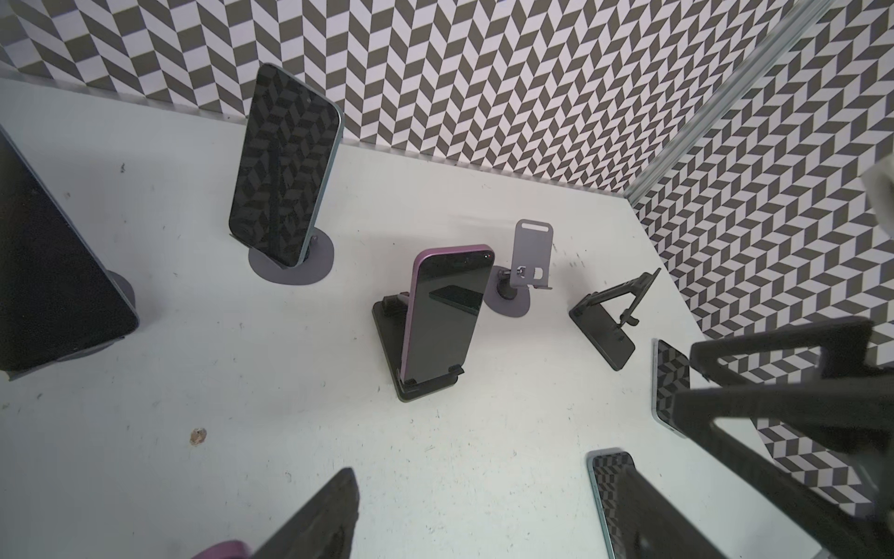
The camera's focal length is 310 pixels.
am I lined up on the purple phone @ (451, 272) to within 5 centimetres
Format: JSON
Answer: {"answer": true}
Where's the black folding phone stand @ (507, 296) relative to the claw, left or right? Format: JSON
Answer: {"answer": "right"}
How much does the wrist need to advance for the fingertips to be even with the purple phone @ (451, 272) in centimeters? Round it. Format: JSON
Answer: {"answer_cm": 18}
